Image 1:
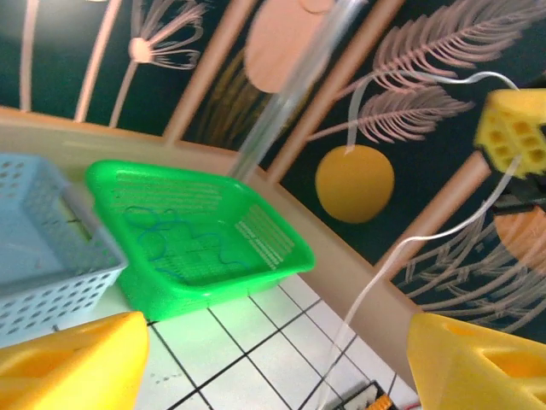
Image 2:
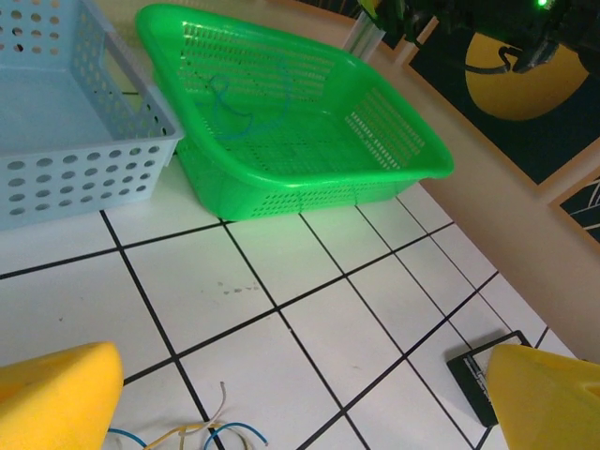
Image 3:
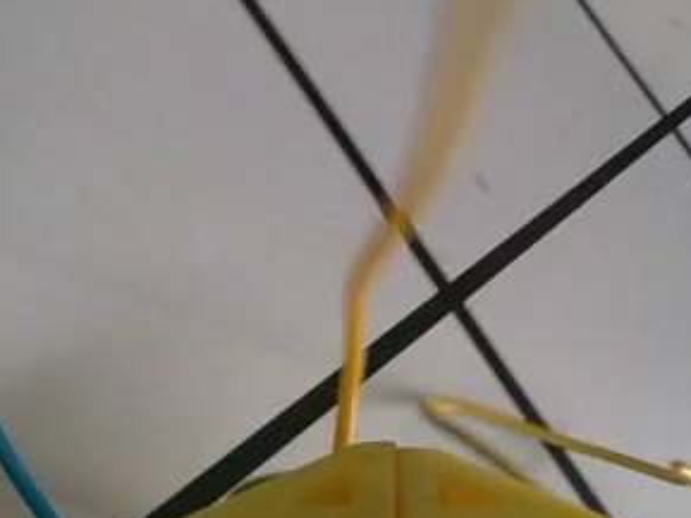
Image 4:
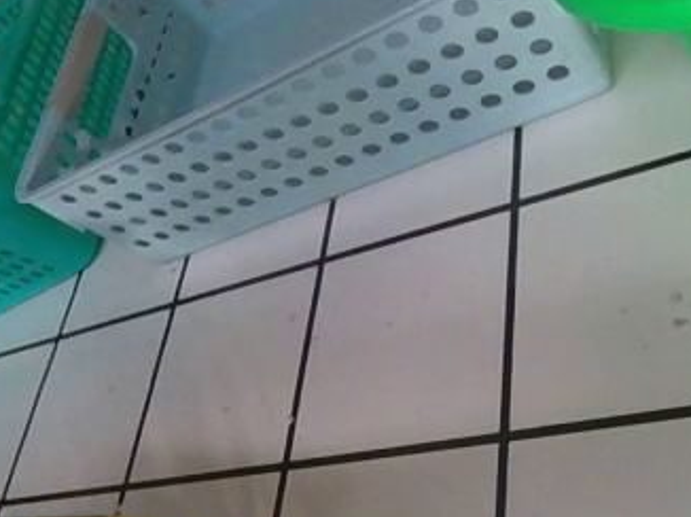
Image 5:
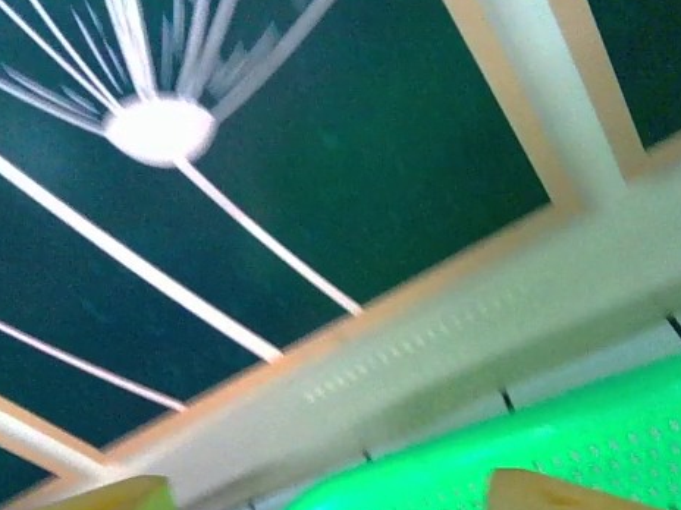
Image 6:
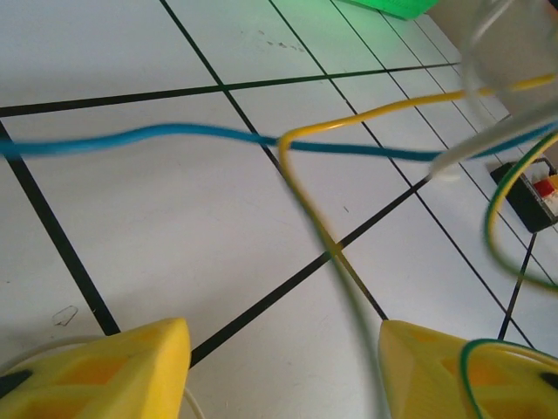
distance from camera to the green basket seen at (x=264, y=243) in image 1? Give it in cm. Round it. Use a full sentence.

The camera is separated from the green basket seen at (x=264, y=243) in image 1 by 70 centimetres.

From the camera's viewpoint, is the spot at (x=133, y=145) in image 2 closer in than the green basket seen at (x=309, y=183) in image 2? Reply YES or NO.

YES

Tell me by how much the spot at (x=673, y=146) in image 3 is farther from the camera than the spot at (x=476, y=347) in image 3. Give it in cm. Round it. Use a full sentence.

How much farther the spot at (x=673, y=146) in image 3 is than the spot at (x=476, y=347) in image 3 from the camera: 6 centimetres.

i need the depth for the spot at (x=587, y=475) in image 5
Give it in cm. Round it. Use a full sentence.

Looking through the camera, the spot at (x=587, y=475) in image 5 is about 23 centimetres away.

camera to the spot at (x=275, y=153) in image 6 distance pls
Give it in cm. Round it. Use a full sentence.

The depth of the spot at (x=275, y=153) in image 6 is 18 centimetres.

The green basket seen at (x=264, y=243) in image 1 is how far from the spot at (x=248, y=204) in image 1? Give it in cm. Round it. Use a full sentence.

In the real scene, the spot at (x=248, y=204) in image 1 and the green basket seen at (x=264, y=243) in image 1 are separated by 9 centimetres, point to point.

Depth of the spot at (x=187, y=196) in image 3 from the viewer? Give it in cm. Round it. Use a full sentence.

Relative to the camera, the spot at (x=187, y=196) in image 3 sits at a depth of 14 centimetres.

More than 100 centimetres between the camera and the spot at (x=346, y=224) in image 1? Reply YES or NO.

NO

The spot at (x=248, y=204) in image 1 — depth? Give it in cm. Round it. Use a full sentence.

The spot at (x=248, y=204) in image 1 has a depth from the camera of 73 centimetres.

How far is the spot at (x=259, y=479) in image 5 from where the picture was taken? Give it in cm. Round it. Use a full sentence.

The scene depth at the spot at (x=259, y=479) in image 5 is 39 centimetres.

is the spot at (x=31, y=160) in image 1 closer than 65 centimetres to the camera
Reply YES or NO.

YES

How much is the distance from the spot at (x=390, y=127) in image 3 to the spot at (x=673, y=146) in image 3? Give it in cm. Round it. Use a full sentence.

distance from the spot at (x=390, y=127) in image 3 to the spot at (x=673, y=146) in image 3 is roughly 9 centimetres

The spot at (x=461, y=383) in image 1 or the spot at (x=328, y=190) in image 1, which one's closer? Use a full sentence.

Of the spot at (x=328, y=190) in image 1 and the spot at (x=461, y=383) in image 1, the one in front from the camera's view is the spot at (x=461, y=383) in image 1.

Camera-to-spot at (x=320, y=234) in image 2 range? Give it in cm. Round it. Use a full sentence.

The spot at (x=320, y=234) in image 2 lies at roughly 42 centimetres from the camera.

